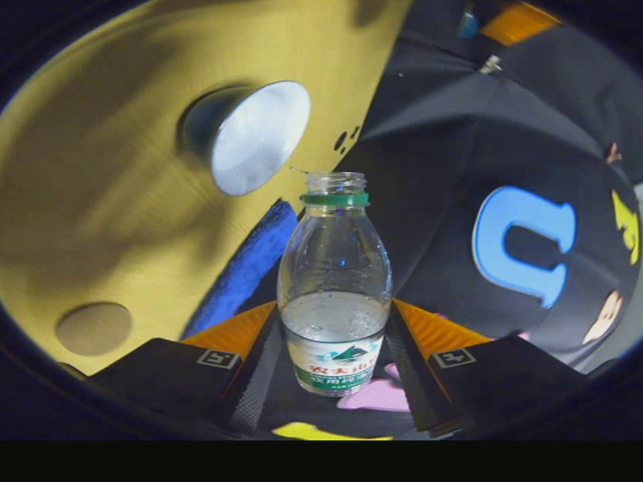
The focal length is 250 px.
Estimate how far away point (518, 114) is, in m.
0.541
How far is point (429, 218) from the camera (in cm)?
65.9
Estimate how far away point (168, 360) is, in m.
0.066
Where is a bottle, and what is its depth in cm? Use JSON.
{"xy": [335, 269], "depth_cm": 11.5}
